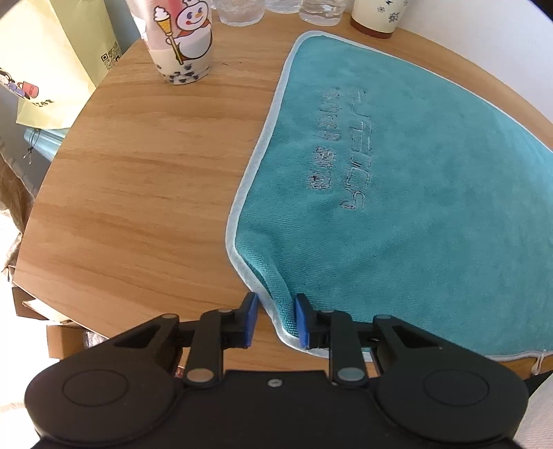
Say which is nearer to the lens: pixel (294, 141) or pixel (266, 254). -> pixel (266, 254)
Please report how much more distance separates the camera from pixel (225, 15) than from pixel (444, 353). Round it. -> 19 centimeters
For this image, is pixel (375, 198) less than 15 centimeters away from the camera? -> no
Would pixel (104, 228) be more than 8 centimeters from the camera in this shot? -> yes
Depth of pixel (413, 43) from the viewer? Round it. -> 27 centimeters
I'd like to know the distance between pixel (375, 198) and pixel (266, 254). Round it. -> 10 centimeters
